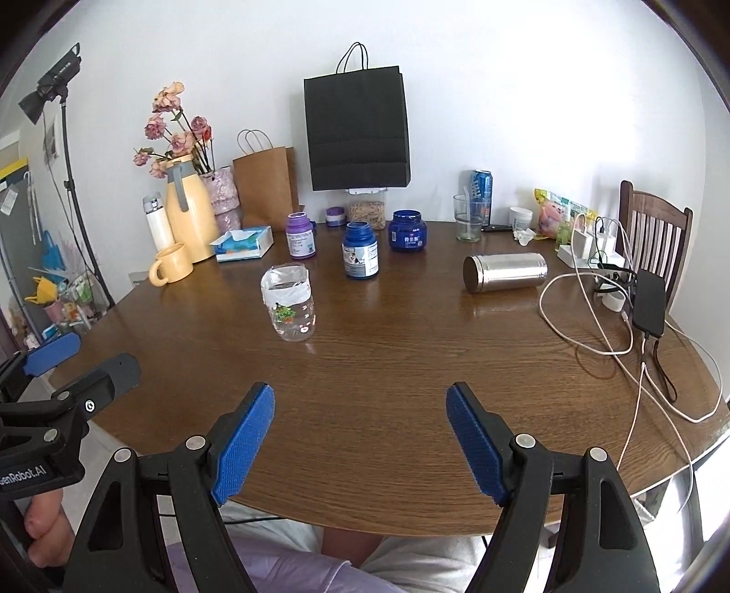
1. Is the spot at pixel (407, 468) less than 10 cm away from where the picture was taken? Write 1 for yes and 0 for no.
0
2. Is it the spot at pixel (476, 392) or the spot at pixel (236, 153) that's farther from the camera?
spot at pixel (236, 153)
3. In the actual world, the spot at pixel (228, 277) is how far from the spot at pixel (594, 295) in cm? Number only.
79
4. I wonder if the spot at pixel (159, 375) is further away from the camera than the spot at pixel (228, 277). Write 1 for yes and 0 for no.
0
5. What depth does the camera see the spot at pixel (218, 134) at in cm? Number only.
72
